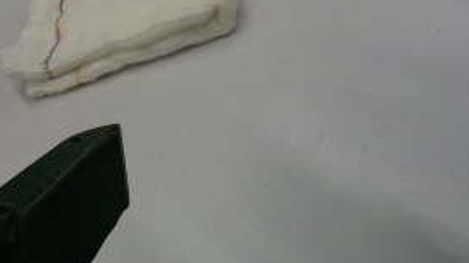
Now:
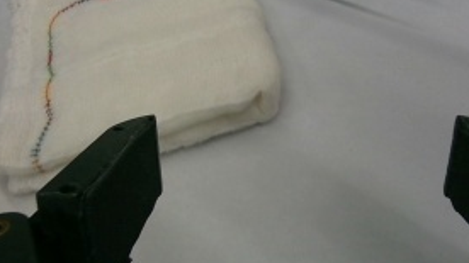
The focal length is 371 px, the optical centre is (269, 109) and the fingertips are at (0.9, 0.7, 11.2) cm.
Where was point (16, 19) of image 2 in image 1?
out of view
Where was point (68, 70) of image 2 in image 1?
[74, 8]
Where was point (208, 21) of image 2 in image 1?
out of view
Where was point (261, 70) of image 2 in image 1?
out of view
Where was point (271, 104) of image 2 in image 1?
[227, 17]
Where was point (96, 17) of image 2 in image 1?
out of view
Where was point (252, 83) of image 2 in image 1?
out of view
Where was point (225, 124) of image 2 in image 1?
[192, 36]
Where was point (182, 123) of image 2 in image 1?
[157, 32]
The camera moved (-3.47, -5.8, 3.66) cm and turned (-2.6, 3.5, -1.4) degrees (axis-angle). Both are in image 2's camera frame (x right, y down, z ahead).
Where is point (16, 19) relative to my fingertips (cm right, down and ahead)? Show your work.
Same point in image 1: out of view, so can't triangulate
Depth by eye ≈ 21.9 cm
Right of the camera ≈ -15.1 cm
Down from the camera ≈ -5.4 cm
From the fingertips = (right, down, depth) − fingertips = (-15.1, -5.4, 21.9) − (0.9, 0.7, 11.2) = (-16.0, -6.1, 10.7) cm
Between the fingers? no
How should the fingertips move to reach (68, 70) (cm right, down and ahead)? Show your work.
Same point in image 1: (74, 8)
Lens distortion: small
With the camera's turn undone = (74, 8) rotated by (2.6, -3.5, 1.4) degrees = (44, -20)
Shift in y = -20 − 70 = -90 px
Pixels from centre = -20 − 109 = -129 px
Depth = (focal length × move down − pixels from centre × move ahead) / shift = (371 × (-5.8) − (-129) × 3.66) / (-90) = (-2151.8 − (-472.14)) / (-90) = -1679.66 / (-90) = 18.7 cm
Right of the camera = (x − centre x) × depth / focal length = (68 − 269) × 18.7 / 371 = -10.1 cm
Down from the camera = (y − centre y) × depth / focal length = (70 − 109) × 18.7 / 371 = -2.0 cm
From the fingertips = (right, down, depth) − fingertips = (-10.1, -2.0, 18.7) − (0.9, 0.7, 11.2) = (-11.0, -2.7, 7.5) cm
Between the fingers? no
